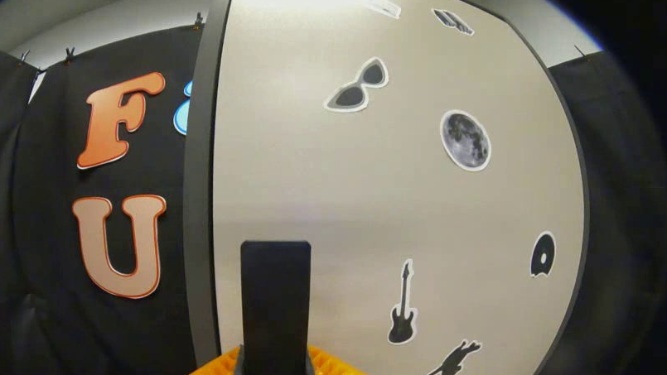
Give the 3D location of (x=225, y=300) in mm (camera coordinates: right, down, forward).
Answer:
(-57, 70, 124)

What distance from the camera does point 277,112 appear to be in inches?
5.60

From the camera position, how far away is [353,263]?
139 mm

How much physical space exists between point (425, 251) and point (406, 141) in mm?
73

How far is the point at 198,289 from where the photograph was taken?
0.123m

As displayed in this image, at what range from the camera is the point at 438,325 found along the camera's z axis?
145mm

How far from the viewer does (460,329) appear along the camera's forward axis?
148mm

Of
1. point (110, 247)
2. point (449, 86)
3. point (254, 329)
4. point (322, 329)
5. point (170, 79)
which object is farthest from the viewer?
point (170, 79)

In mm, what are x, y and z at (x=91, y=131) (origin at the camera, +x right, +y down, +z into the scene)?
(-653, -223, 501)

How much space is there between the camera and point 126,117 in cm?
53.0

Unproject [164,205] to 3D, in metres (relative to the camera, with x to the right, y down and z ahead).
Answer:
(-0.374, 0.036, 0.503)

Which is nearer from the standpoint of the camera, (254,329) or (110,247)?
(254,329)

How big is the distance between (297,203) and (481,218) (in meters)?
0.122

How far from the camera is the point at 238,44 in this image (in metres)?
0.147

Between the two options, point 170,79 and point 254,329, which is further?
point 170,79

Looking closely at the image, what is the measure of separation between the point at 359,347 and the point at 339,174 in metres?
0.118

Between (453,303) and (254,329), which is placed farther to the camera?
(453,303)

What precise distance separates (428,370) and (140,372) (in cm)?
80.2

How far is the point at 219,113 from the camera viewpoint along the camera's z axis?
13.8 centimetres

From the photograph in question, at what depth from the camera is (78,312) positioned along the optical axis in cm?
36.2

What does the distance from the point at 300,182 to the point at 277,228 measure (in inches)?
1.19

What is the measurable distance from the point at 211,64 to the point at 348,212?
0.136 meters

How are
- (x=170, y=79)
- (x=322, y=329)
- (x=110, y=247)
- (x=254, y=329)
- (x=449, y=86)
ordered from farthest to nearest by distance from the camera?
(x=170, y=79) > (x=110, y=247) > (x=449, y=86) > (x=322, y=329) > (x=254, y=329)
